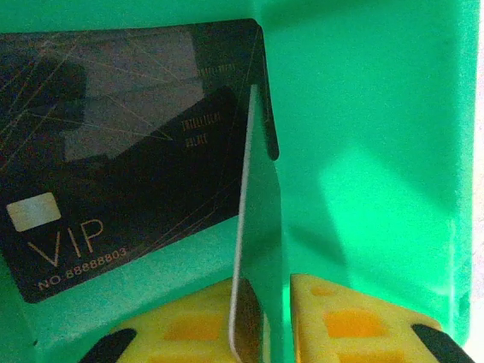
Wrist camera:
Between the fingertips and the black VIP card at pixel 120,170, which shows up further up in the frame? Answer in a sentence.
In the frame, the black VIP card at pixel 120,170 appears further up.
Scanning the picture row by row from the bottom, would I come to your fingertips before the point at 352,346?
No.
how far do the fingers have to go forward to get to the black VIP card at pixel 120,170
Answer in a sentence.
Counting only the direction the gripper points, the black VIP card at pixel 120,170 is ahead of the jaw tips by 2.4 cm.
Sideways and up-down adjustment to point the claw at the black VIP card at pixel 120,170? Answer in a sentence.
For a straight-on approach to the black VIP card at pixel 120,170, shift the end effector 4.7 cm left and 2.5 cm up.
